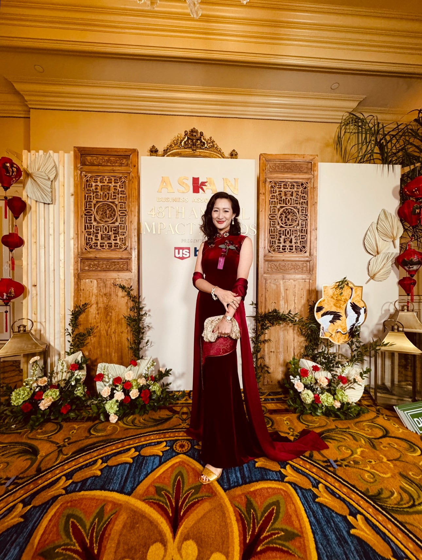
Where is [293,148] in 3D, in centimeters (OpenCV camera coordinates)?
(137, -218, 425)

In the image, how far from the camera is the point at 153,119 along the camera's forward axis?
13.3 ft

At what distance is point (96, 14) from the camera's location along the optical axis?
314 centimetres

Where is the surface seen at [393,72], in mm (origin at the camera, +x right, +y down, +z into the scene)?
(2528, -2877, 3545)

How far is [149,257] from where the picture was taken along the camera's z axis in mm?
3197

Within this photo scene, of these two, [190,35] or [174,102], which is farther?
[174,102]

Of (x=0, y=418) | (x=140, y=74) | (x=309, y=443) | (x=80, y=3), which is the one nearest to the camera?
(x=309, y=443)

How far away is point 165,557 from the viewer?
1.31 meters

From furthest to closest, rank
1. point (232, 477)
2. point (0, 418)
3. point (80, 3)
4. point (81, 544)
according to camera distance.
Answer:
point (80, 3), point (0, 418), point (232, 477), point (81, 544)

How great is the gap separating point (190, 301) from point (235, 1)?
3741 millimetres

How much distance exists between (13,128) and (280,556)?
240 inches

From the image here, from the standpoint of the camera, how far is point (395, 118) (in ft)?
14.5

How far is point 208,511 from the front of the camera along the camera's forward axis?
156 centimetres

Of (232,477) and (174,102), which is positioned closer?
(232,477)

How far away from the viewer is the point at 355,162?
413 centimetres

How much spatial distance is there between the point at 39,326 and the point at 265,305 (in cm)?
275

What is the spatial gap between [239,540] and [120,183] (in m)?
3.36

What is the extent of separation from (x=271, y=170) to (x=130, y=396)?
3136mm

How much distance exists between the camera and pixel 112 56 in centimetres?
331

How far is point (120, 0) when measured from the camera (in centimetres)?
308

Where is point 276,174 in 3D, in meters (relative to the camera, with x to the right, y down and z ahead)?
(0.83, -1.34, 3.24)

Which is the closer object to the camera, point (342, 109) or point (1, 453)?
point (1, 453)

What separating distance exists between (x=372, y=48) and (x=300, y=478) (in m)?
5.01
